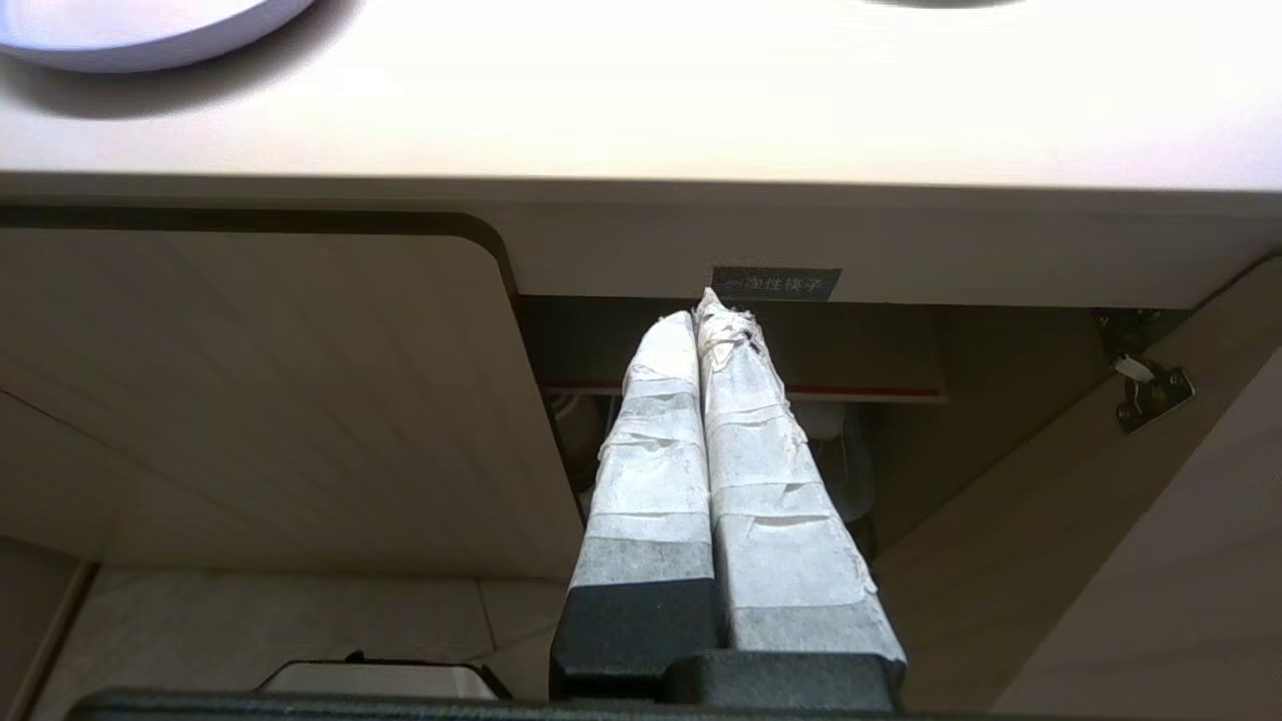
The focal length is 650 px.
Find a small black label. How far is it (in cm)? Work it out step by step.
Pixel: (776, 283)
Endpoints: (710, 284), (835, 285)
Size in the image = √((835 - 710)² + (285 - 284)²) = 125 px
Physical size ≈ 7.0 cm
Distance from the camera = focal length × physical size / size in the image = 650 × 7.0 / 125 = 36.4 cm
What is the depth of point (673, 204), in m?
0.29
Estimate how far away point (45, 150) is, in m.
0.29
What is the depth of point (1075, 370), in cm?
48.0
